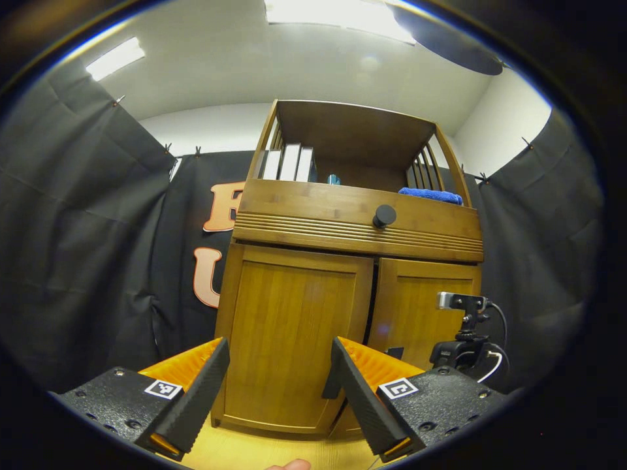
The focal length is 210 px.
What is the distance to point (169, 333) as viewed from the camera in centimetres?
77.3

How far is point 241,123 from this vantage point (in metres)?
1.870

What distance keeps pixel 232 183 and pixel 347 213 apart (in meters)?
0.834

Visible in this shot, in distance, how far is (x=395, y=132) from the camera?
0.698 m

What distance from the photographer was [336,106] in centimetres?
62.7

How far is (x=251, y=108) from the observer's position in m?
1.938

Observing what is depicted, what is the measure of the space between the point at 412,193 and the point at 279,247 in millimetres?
360

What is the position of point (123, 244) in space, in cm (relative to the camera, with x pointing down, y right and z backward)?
(4.4, -83.9, -64.4)

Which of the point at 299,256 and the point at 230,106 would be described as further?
the point at 230,106

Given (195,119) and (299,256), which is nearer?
(299,256)

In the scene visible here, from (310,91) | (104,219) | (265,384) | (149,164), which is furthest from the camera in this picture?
(310,91)

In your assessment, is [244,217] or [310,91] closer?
[244,217]

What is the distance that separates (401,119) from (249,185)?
64.9 centimetres

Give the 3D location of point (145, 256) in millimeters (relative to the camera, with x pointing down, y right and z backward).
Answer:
(119, -799, -765)

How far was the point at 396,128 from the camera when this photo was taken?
26.73 inches

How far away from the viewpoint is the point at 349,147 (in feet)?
2.675

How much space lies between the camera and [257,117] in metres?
1.902

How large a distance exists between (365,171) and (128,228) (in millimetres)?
1137

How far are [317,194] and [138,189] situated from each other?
37.49 inches

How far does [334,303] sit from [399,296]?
5.23 inches

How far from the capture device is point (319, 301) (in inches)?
14.31

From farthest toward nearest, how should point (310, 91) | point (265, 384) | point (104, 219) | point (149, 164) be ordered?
point (310, 91) → point (149, 164) → point (104, 219) → point (265, 384)

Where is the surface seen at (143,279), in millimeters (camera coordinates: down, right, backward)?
(243, -793, -725)
